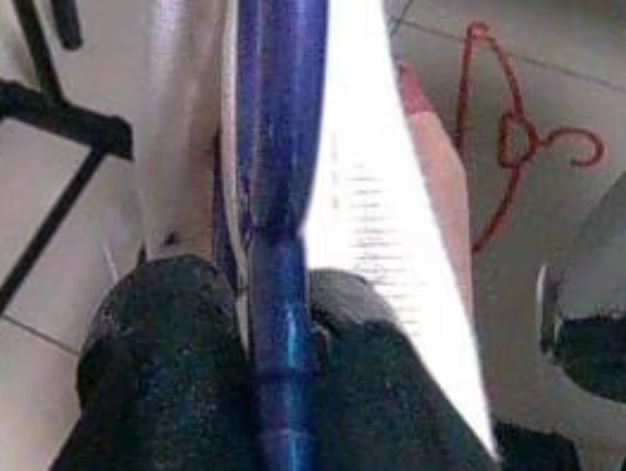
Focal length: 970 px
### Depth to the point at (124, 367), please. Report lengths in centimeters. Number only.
7.2

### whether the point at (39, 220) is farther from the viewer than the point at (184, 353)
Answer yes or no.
Yes

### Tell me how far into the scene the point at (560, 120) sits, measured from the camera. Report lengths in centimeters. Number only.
113.2

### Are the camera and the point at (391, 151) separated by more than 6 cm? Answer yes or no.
Yes

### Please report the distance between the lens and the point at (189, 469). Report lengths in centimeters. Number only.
6.3

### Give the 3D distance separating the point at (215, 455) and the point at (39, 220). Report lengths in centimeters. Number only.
102.6

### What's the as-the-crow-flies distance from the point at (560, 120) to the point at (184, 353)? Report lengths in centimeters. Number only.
110.5

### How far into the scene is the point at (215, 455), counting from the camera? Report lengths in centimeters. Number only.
6.5

